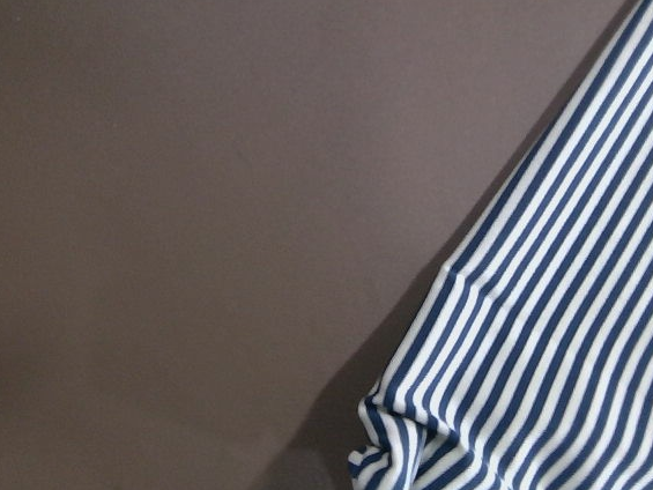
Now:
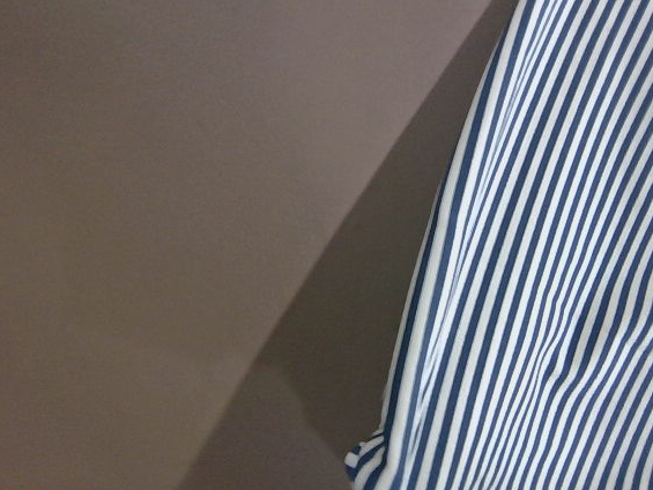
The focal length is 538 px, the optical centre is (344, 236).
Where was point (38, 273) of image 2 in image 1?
[43, 312]
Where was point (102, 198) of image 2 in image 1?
[123, 230]
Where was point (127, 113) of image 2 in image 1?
[161, 134]
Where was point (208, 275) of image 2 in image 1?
[238, 331]
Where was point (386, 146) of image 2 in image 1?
[461, 192]
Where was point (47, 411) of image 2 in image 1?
[38, 477]
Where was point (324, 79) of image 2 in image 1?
[392, 108]
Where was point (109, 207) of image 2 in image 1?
[130, 242]
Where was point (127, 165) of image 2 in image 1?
[156, 195]
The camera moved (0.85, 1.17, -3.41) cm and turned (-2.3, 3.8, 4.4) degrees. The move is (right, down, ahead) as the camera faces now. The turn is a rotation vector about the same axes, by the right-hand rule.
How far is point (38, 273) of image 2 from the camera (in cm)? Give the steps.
In image 1: (43, 312)
Lens distortion: small
With the camera's turn undone = (43, 312) rotated by (2.3, -3.8, -4.4) degrees = (3, 318)
Parallax in y = 318 - 273 = 45 px
Pixels from centre = 318 - 236 = 82 px
Depth = (focal length × move down - pixels from centre × move ahead) / parallax = (538 × 1.17 - 82 × (-3.41)) / 45 = (629.46 - (-279.62)) / 45 = 909.08 / 45 = 20.2 cm
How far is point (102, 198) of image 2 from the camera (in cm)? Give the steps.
In image 1: (123, 230)
Lens distortion: small
With the camera's turn undone = (123, 230) rotated by (2.3, -3.8, -4.4) degrees = (79, 227)
Parallax in y = 227 - 198 = 29 px
Pixels from centre = 227 - 236 = -9 px
Depth = (focal length × move down - pixels from centre × move ahead) / parallax = (538 × 1.17 - (-9) × (-3.41)) / 29 = (629.46 - 30.69) / 29 = 598.77 / 29 = 20.6 cm
